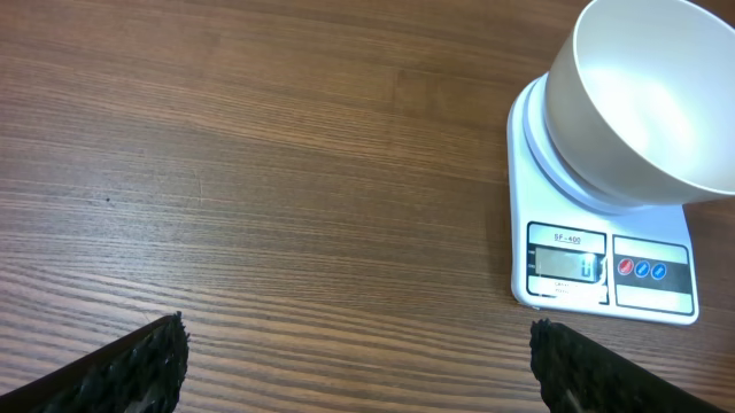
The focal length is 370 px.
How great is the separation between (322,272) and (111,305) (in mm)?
135

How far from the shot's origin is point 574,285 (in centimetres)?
27.6

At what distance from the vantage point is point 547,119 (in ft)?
0.917

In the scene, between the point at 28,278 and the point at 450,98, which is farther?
the point at 450,98

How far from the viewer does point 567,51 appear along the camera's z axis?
9.69 inches

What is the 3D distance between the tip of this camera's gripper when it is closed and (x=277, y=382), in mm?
169

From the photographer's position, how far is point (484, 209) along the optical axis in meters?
0.306

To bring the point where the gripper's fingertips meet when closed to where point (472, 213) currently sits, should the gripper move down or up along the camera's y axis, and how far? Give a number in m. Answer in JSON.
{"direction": "up", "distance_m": 0.028}

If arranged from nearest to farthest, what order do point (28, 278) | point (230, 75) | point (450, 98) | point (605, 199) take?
point (28, 278)
point (605, 199)
point (230, 75)
point (450, 98)

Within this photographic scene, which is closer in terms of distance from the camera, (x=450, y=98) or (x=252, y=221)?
(x=252, y=221)

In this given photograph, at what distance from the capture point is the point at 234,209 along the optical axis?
27.1 cm

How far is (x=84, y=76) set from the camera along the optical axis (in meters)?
0.290

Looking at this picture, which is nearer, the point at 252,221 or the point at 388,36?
the point at 252,221

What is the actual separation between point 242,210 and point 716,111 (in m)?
0.377

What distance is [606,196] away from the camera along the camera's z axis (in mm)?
271

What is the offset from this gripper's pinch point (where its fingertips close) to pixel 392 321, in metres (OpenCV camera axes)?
(0.017, 0.046, 0.165)

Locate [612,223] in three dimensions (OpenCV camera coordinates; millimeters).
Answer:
(193, 13, 294)

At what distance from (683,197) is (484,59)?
0.215 metres

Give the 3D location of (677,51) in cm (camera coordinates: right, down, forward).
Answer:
(25.1, -12.7, 30.0)

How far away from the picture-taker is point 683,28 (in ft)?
0.947

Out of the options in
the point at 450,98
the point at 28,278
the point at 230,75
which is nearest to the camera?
the point at 28,278

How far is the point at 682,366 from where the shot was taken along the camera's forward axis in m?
0.283

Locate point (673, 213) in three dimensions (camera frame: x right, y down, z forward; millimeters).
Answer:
(254, 6, 307)

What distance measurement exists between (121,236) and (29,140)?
0.336 feet

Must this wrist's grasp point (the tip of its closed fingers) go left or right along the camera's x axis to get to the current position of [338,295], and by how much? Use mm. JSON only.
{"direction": "left", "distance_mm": 21}

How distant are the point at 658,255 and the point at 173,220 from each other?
36.9 centimetres

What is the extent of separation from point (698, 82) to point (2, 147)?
531 mm
